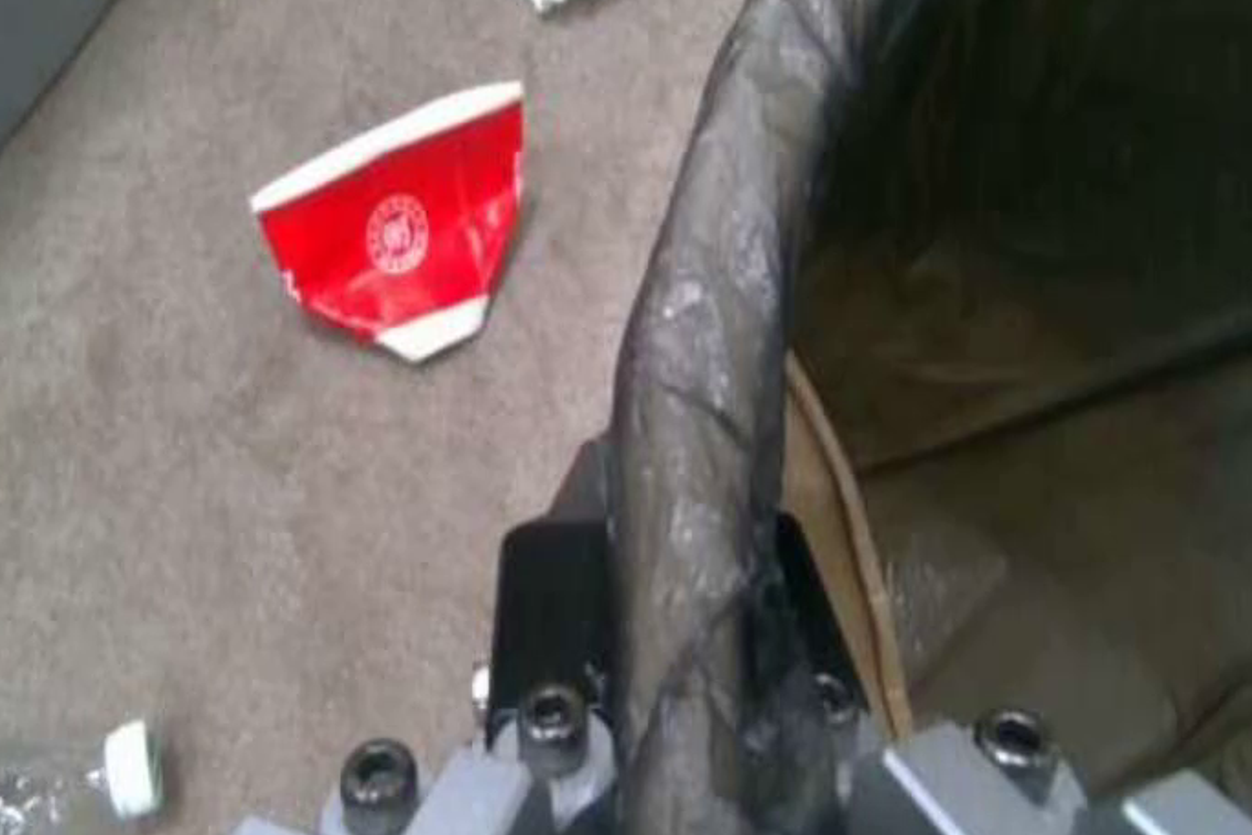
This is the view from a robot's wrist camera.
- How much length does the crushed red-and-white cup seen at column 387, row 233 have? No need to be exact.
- 15 centimetres
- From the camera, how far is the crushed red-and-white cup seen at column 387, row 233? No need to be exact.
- 52 centimetres
